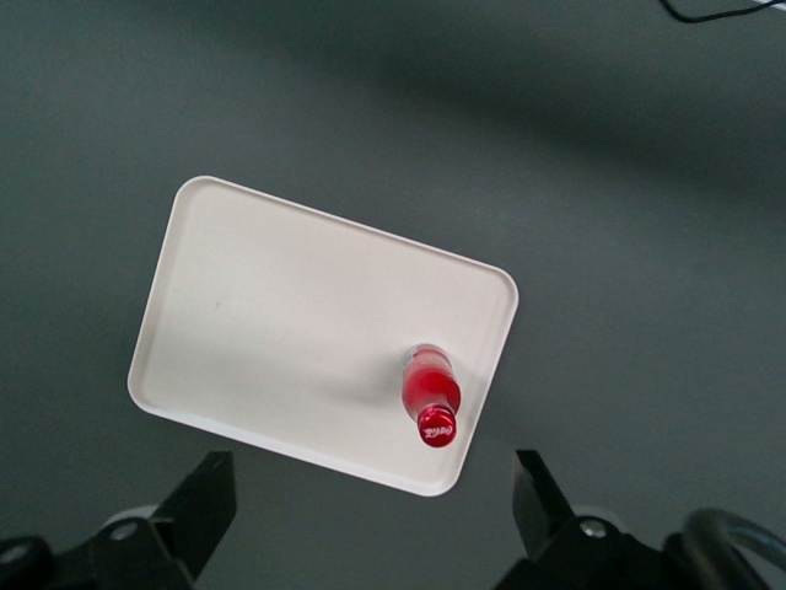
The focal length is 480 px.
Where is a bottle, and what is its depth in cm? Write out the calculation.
Pixel: (429, 393)
Opposite edges: (404, 407), (459, 385)
Span in the image = √((459 - 404)² + (407 - 385)²) = 59 px
Real span ≈ 5.1 cm
Distance from the camera = focal length · real span / span in the image = 480 · 5.1 / 59 = 41.5 cm
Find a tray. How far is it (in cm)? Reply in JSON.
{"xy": [272, 333], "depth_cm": 51.1}
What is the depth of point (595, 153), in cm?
50.1
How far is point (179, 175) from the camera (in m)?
0.497
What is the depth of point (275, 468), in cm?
52.5
